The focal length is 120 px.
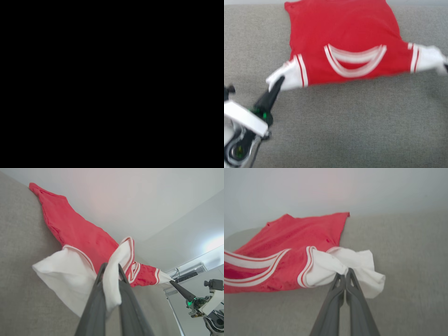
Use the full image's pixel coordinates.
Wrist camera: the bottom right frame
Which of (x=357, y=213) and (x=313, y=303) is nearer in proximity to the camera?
(x=313, y=303)

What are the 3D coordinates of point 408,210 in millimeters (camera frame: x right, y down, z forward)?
(272, -157, 411)

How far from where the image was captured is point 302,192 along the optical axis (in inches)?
17.71

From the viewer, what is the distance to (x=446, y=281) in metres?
0.16

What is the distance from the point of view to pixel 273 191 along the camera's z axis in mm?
472

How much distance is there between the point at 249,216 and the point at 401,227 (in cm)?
71.6

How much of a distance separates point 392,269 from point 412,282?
0.112ft

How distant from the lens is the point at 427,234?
213 millimetres

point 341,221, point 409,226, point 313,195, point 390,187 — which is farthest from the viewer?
point 313,195

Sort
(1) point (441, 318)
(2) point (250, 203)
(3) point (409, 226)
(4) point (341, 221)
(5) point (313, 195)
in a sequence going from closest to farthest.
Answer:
(1) point (441, 318) → (3) point (409, 226) → (4) point (341, 221) → (5) point (313, 195) → (2) point (250, 203)

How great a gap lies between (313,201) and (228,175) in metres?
0.36

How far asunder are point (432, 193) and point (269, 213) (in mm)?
684

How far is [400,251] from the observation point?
8.21 inches

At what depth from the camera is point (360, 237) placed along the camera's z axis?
0.841 feet

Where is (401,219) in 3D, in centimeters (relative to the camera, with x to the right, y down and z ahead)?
(15.1, -7.5, 25.7)

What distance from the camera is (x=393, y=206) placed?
0.42 meters

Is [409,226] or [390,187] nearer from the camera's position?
[409,226]

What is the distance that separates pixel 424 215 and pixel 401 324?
0.23 m

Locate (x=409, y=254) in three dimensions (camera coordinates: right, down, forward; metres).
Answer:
(0.132, 0.005, 0.199)

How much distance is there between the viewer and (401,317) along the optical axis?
0.503ft

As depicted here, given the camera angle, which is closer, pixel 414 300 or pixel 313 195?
pixel 414 300

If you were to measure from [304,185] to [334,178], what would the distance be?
121mm

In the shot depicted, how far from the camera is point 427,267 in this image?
0.18 meters
